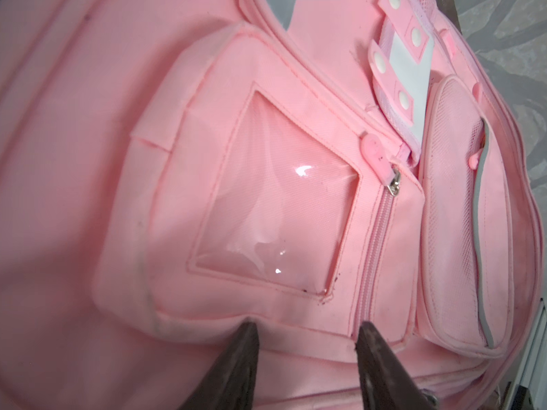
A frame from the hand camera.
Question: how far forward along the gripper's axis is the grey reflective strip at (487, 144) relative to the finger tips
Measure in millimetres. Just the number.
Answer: 156

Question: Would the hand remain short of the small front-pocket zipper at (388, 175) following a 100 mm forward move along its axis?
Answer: no

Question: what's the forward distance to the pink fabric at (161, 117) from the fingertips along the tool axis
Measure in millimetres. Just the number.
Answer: 14

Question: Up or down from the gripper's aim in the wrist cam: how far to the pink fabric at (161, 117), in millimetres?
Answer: up: 78

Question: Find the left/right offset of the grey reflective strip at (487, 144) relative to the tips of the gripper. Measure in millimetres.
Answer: right: 171

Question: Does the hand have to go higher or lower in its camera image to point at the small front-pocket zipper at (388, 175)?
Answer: up

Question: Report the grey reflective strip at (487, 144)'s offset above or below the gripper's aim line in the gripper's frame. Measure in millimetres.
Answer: up: 37

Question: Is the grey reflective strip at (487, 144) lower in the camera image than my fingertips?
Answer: no

